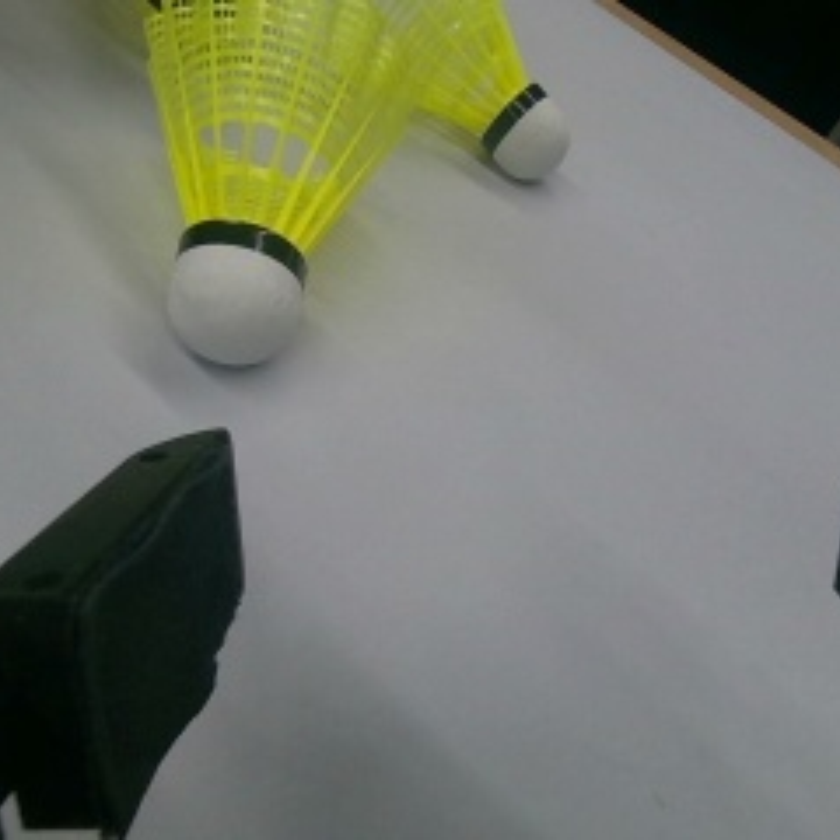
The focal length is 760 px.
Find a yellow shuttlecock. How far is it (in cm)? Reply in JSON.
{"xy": [481, 96], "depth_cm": 24.3}
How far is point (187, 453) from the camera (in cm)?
8.7
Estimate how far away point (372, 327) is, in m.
0.188
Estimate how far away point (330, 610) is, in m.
0.136
